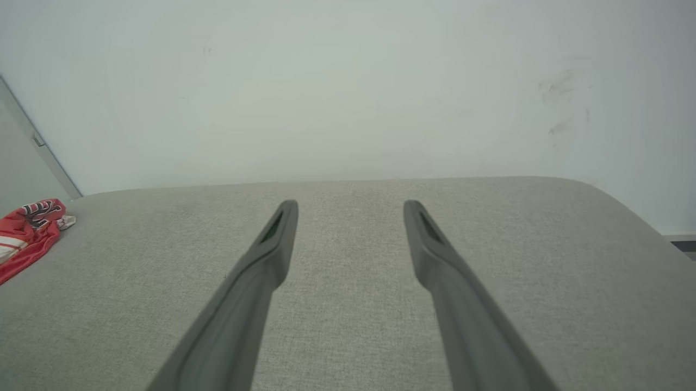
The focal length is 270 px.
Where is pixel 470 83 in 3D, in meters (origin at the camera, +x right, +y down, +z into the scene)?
(0.253, -0.222, 0.537)

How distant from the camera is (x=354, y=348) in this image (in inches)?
8.70

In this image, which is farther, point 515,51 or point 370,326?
point 515,51

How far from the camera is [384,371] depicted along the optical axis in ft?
0.67

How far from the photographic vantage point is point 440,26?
497 millimetres

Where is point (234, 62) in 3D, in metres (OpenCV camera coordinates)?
(-0.248, -0.288, 0.579)

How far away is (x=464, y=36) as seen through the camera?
0.50 m

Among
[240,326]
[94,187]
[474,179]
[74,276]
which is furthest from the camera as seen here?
[94,187]

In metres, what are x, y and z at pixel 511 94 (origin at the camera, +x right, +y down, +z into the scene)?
(0.338, -0.201, 0.535)

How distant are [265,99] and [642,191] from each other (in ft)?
3.02

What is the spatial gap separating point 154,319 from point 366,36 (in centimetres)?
56.3

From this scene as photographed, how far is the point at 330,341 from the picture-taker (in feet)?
0.75

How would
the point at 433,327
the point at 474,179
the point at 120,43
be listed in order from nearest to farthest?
the point at 433,327, the point at 474,179, the point at 120,43

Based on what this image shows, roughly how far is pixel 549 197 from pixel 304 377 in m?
0.40

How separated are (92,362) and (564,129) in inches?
32.62

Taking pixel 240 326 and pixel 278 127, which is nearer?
pixel 240 326

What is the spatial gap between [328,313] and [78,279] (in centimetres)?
33.7

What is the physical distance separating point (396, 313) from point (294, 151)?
19.95 inches

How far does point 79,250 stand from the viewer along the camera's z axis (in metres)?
0.38

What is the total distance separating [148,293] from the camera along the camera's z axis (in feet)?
0.96

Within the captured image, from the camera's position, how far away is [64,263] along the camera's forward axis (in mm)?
356

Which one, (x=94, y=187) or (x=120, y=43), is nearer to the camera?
(x=120, y=43)

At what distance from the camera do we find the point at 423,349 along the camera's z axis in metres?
0.21
